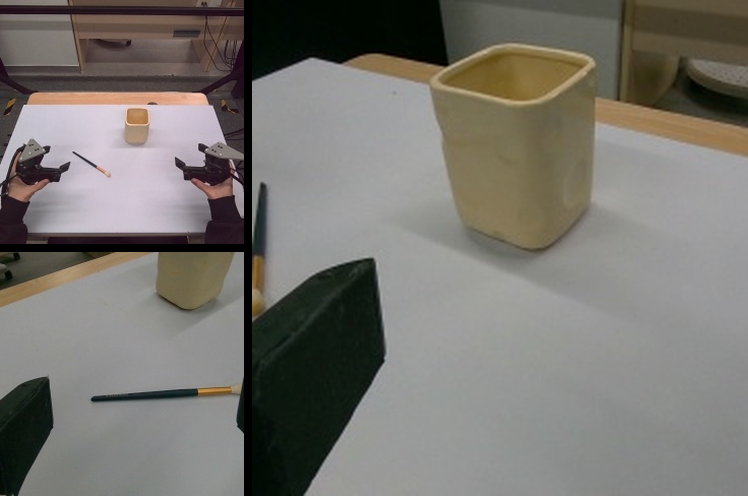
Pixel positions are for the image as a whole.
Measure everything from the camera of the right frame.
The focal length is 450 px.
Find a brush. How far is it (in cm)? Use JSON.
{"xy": [257, 248], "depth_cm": 31.5}
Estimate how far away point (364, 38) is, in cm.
153.9
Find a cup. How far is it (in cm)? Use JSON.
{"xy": [515, 141], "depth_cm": 24.4}
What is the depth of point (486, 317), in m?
0.266
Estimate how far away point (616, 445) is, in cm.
20.6
